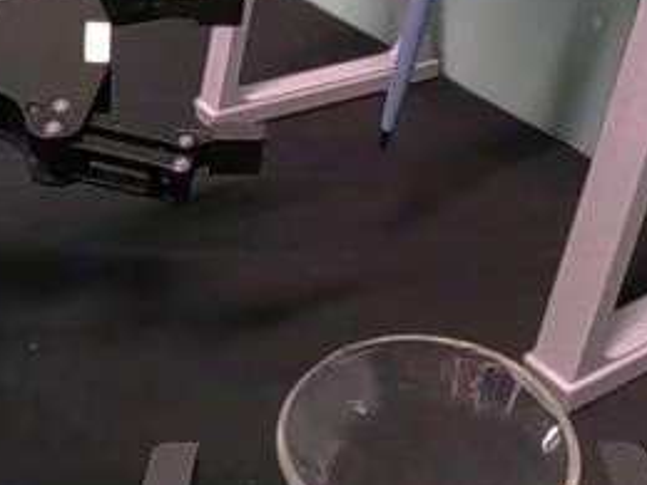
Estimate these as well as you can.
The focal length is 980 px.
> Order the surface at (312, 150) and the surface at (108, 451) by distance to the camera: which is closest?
The surface at (108, 451)
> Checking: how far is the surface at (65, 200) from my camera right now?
49.7 centimetres
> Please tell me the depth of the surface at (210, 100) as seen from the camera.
56.4 centimetres
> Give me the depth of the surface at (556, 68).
55.0 centimetres
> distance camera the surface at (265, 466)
34.4 centimetres
